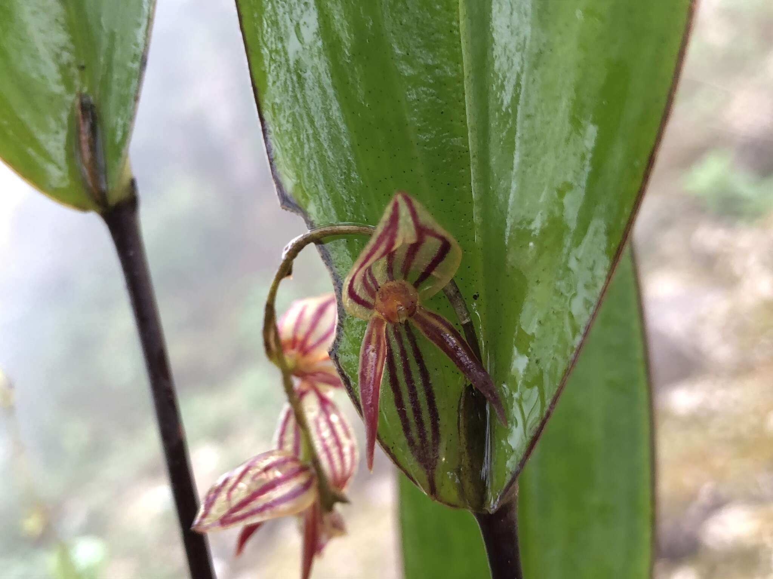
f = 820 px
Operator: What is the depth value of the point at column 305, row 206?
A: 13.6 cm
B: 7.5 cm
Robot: B: 7.5 cm
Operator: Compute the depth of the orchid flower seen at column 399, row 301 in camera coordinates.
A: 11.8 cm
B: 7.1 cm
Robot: B: 7.1 cm
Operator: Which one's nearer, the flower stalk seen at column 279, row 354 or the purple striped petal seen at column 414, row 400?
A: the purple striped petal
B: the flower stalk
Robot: A: the purple striped petal
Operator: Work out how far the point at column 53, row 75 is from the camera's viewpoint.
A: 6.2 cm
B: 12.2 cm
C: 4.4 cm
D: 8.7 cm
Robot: D: 8.7 cm
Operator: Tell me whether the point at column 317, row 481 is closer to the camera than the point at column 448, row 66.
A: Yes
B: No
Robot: B: No
